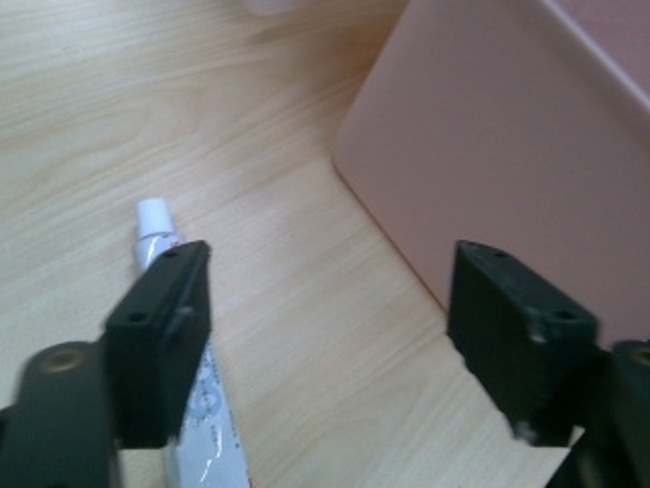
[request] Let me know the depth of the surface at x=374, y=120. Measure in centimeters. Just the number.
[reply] 19.8
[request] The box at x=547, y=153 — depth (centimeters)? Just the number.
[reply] 14.9
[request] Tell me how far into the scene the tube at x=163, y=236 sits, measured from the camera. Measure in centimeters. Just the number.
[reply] 17.8
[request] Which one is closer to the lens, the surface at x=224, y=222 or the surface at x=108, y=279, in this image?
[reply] surface at x=108, y=279
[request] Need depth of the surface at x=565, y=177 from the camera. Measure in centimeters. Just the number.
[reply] 14.9
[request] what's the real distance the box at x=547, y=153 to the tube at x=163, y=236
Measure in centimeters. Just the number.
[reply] 14.4
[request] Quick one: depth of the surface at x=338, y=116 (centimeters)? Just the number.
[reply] 25.2
